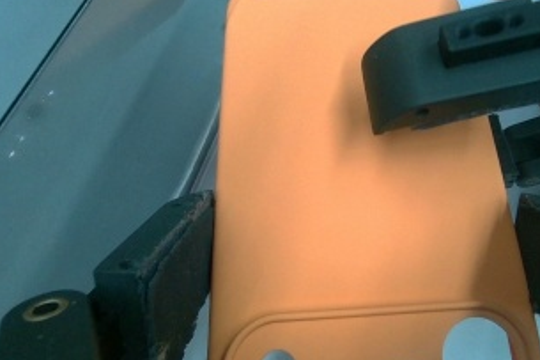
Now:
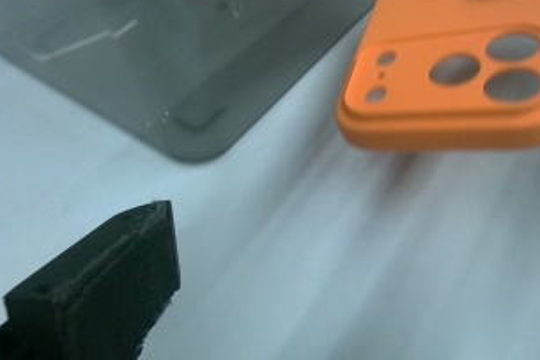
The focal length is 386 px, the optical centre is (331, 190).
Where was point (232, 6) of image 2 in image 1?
[46, 107]
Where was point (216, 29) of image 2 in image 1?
[33, 160]
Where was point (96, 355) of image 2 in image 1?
on the gripper
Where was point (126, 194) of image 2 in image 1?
out of view
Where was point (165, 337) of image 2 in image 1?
out of view
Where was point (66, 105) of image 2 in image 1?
out of view
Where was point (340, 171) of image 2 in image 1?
out of view
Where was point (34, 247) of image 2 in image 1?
out of view
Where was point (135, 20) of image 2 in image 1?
out of view
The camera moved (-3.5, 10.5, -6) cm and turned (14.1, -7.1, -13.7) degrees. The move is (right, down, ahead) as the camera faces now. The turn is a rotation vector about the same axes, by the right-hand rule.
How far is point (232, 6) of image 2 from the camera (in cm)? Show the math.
Match in image 1: (46, 107)
Lens distortion: small
Without the rotation = (46, 107) rotated by (-14.1, 7.1, 13.7) degrees = (136, 153)
Disparity in y = 153 − 6 = 147 px
Pixels from centre = 153 − 190 = -37 px
Depth = (focal length × move down − pixels from centre × move ahead) / disparity = (386 × 10.5 − (-37) × (-6)) / 147 = (4053 − 222) / 147 = 3831 / 147 = 26.1 cm
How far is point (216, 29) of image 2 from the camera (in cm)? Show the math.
Match in image 1: (33, 160)
Lens distortion: small
Without the rotation = (33, 160) rotated by (-14.1, 7.1, 13.7) degrees = (108, 195)
Disparity in y = 195 − 29 = 166 px
Pixels from centre = 195 − 190 = 5 px
Depth = (focal length × move down − pixels from centre × move ahead) / disparity = (386 × 10.5 − 5 × (-6)) / 166 = (4053 − (-30)) / 166 = 4083 / 166 = 24.6 cm
